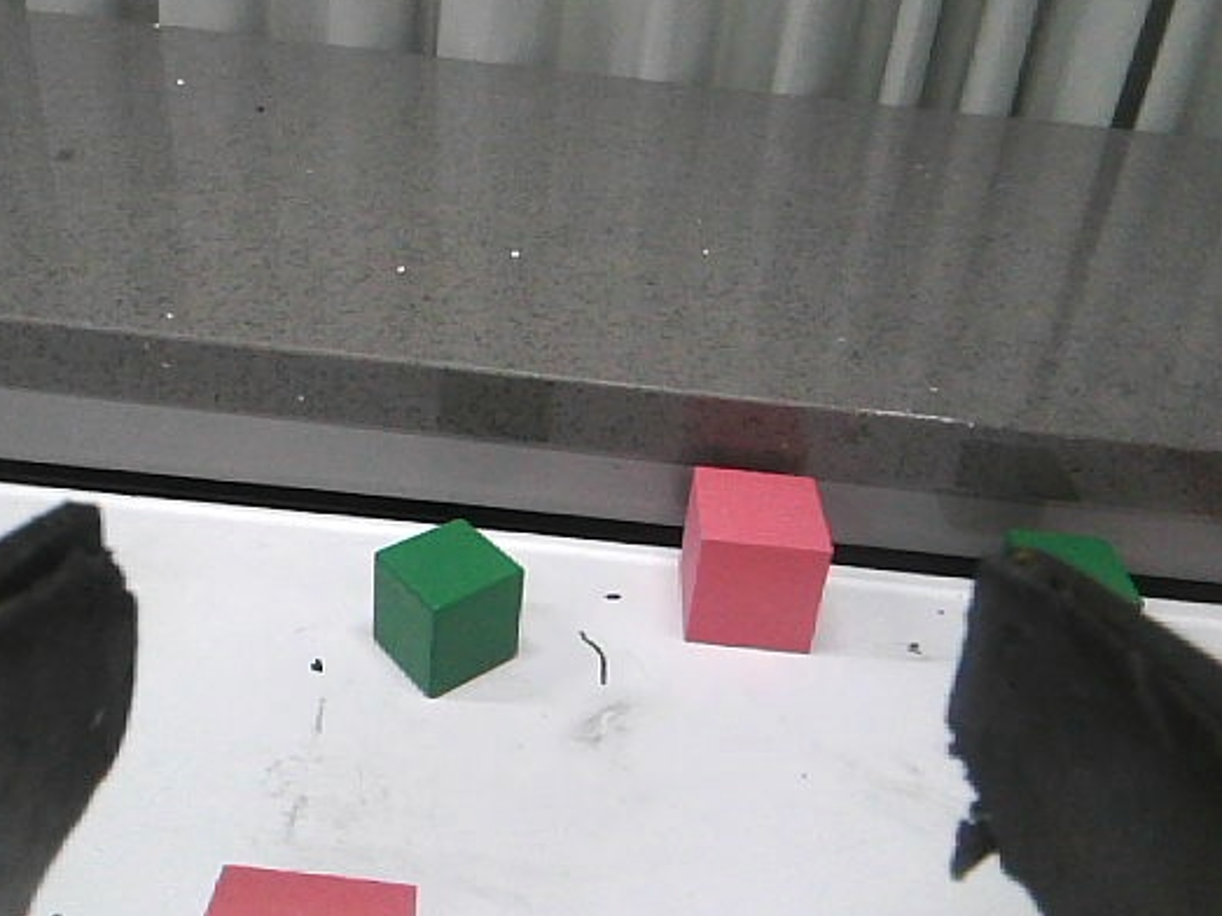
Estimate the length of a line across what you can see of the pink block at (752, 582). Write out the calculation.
Physical size ≈ 8.1 cm
Opposite edges: (746, 646), (764, 474)
Apparent size = √((764 − 746)² + (646 − 474)²) = 173 px
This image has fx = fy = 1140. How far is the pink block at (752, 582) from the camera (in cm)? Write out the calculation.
Depth = focal length × physical size ÷ apparent size = 1140 × 8.1 ÷ 173 = 53.4 cm
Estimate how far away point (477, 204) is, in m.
0.769
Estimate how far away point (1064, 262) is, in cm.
76.8
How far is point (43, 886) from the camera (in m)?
0.401
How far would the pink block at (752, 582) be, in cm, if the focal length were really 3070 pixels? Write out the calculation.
Depth = focal length × physical size ÷ apparent size = 3070 × 8.1 ÷ 173 = 143.7 cm
